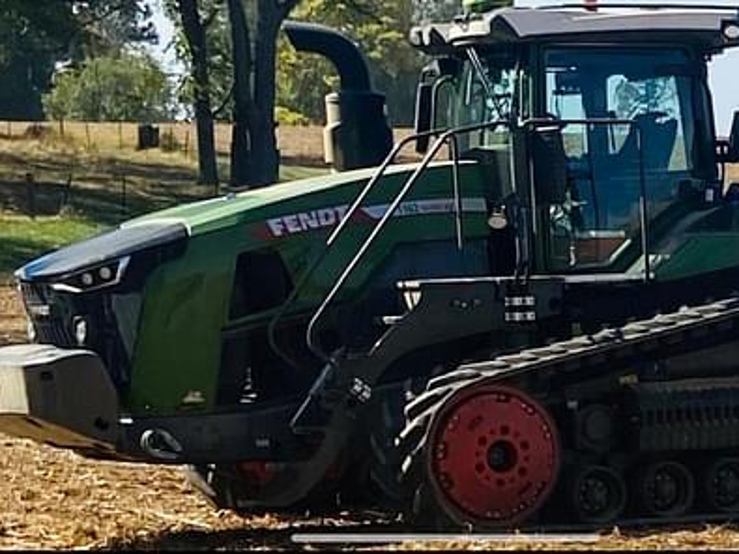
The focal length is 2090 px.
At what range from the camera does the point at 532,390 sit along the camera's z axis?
11148mm

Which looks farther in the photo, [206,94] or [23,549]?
[206,94]

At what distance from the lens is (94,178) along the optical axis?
176ft

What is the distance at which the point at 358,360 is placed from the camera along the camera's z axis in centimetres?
1120

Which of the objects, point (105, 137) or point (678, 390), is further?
point (105, 137)

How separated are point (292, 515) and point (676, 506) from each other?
7.66 feet

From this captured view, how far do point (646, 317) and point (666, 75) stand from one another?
1.45 metres

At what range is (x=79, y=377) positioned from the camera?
10677 mm

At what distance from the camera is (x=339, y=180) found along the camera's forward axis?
1168 cm

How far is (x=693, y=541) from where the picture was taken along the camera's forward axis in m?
10.6

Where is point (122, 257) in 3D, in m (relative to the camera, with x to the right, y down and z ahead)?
(-1.30, -0.10, 11.05)

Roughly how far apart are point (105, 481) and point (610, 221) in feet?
12.7

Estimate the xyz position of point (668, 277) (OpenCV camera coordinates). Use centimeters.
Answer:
(166, 1, 1158)

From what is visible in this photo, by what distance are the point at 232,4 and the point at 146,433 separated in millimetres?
40774

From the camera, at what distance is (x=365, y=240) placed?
37.7 feet

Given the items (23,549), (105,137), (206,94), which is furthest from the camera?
(105,137)

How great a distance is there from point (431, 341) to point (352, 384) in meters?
0.51

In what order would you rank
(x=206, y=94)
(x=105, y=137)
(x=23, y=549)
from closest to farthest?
(x=23, y=549)
(x=206, y=94)
(x=105, y=137)

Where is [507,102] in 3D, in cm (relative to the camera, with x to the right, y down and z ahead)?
(78, -99, 1185)

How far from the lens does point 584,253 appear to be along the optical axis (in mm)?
11675

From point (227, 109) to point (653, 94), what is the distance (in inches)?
1791

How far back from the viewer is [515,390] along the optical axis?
11.0 m

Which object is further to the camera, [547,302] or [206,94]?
[206,94]
